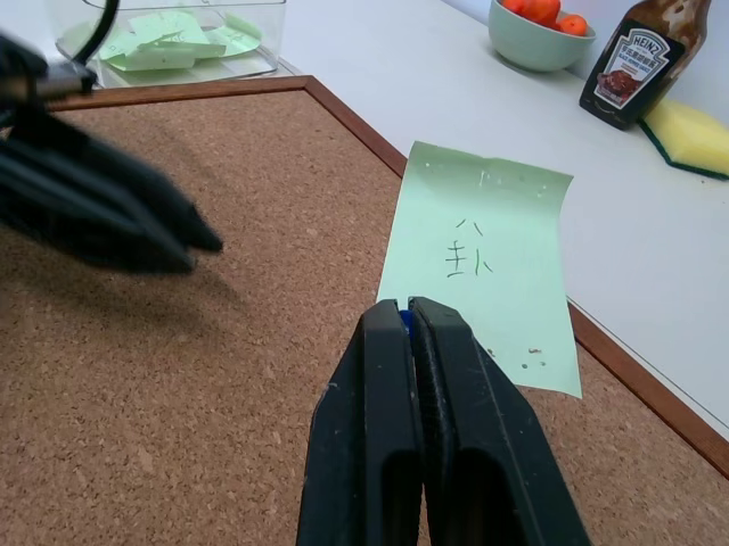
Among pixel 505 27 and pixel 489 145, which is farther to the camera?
pixel 505 27

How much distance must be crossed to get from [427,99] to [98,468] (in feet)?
1.259

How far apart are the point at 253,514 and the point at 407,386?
98mm

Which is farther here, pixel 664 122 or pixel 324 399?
pixel 664 122

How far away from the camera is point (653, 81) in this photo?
0.452 meters

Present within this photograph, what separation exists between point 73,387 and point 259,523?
7.7 cm

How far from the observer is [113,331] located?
0.167 m

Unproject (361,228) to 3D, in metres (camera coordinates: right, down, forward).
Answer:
(0.002, -0.024, 0.243)

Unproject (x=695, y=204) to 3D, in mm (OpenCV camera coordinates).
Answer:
(305, -62, 398)

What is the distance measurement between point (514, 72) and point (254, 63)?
323mm

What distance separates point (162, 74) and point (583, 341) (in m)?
0.331

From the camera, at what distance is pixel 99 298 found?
0.175 m

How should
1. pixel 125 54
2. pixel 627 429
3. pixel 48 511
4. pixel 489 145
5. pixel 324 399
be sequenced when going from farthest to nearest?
pixel 489 145 → pixel 125 54 → pixel 627 429 → pixel 48 511 → pixel 324 399

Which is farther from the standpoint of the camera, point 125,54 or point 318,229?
point 125,54

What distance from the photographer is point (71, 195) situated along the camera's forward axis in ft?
0.458

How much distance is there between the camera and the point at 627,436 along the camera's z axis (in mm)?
189

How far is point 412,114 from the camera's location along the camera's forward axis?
1.263 ft

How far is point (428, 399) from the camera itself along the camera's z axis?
0.223 feet

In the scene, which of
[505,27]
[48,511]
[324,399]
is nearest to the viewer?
[324,399]

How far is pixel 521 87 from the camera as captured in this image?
502mm

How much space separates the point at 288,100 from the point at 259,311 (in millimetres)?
199

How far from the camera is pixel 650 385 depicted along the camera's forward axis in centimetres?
21.1

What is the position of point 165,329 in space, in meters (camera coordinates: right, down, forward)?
(-0.074, 0.022, 0.172)
